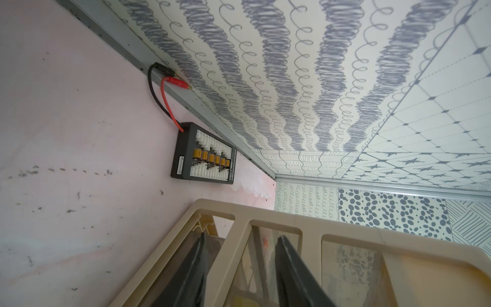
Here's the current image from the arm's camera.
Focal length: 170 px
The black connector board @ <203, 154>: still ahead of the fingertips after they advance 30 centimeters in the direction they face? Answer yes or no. no
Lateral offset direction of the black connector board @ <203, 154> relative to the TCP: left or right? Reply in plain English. Relative to the gripper, the black connector board @ <203, 154> is on the left.
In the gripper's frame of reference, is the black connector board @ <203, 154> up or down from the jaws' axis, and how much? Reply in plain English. In the tool frame, the vertical correction needed to align with the black connector board @ <203, 154> is 2.5 centimeters down.
